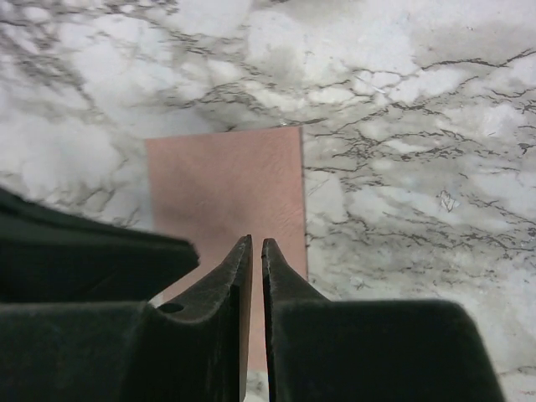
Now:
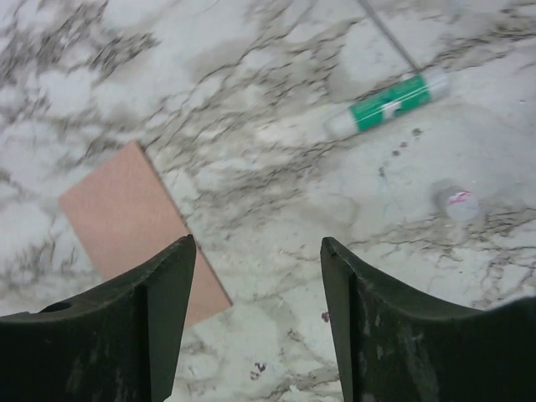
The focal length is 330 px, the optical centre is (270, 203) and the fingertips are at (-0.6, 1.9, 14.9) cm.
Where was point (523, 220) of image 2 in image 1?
out of view
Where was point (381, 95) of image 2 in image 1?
out of view
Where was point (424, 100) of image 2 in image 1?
out of view
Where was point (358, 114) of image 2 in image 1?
out of view
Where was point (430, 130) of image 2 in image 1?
out of view
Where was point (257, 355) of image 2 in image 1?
out of view
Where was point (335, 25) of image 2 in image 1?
out of view
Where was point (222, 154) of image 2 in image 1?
[407, 181]
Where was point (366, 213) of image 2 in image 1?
out of view
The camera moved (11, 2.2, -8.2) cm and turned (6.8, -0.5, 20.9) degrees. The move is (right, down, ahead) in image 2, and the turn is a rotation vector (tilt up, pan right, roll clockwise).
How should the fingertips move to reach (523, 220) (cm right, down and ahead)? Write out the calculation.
In image 1: out of view, so can't triangulate
Depth ≈ 21.8 cm
Right of the camera ≈ 17.0 cm
Down from the camera ≈ 1.2 cm
Offset = (right, down, depth) − fingertips = (17.0, 1.2, 21.8) − (-0.6, 1.9, 14.9) = (17.6, -0.7, 6.9) cm
Is that point where the fingertips would close? no
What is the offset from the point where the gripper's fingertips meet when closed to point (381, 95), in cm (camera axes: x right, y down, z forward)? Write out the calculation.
In image 1: out of view, so can't triangulate
Depth ≈ 21.2 cm
Right of the camera = (x − centre x) × depth ÷ focal length = (381 − 270) × 21.2 ÷ 330 = 7.1 cm
Down from the camera = (y − centre y) × depth ÷ focal length = (95 − 203) × 21.2 ÷ 330 = -6.9 cm
Offset = (right, down, depth) − fingertips = (7.1, -6.9, 21.2) − (-0.6, 1.9, 14.9) = (7.7, -8.8, 6.3) cm
Is that point where the fingertips would close? no
